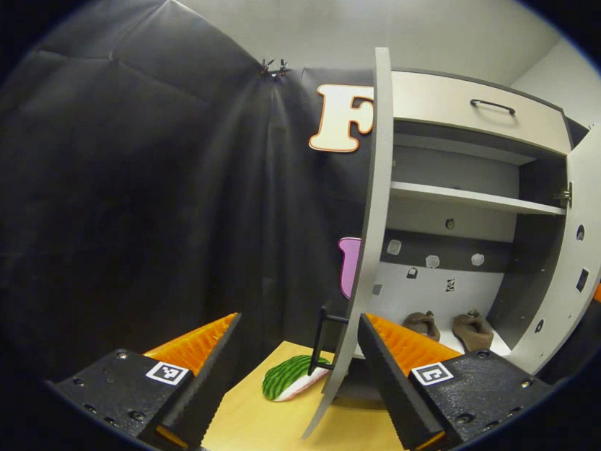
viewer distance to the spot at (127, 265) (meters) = 0.362
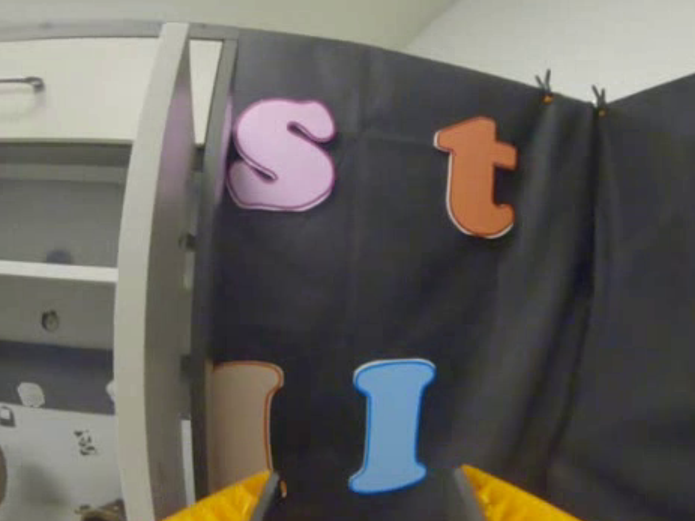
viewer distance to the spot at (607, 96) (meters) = 1.064
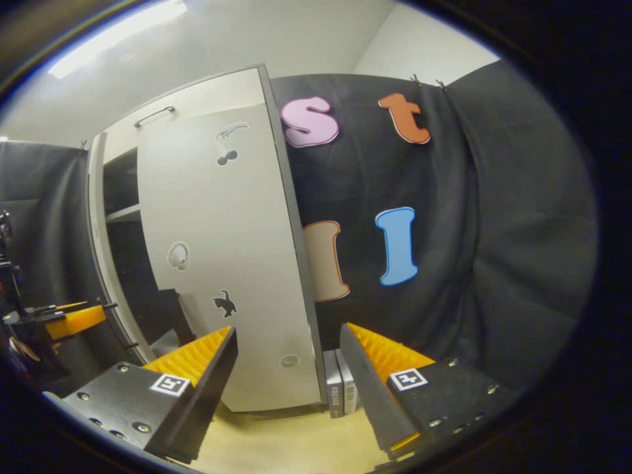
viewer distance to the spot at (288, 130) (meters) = 0.617
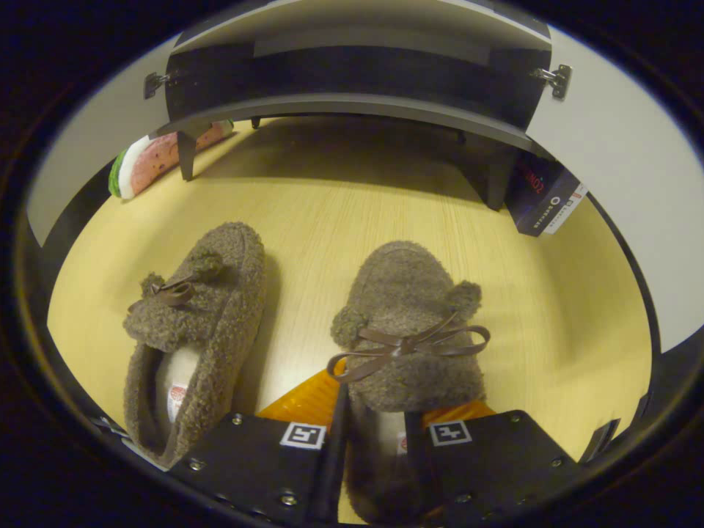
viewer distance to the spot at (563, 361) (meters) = 0.139
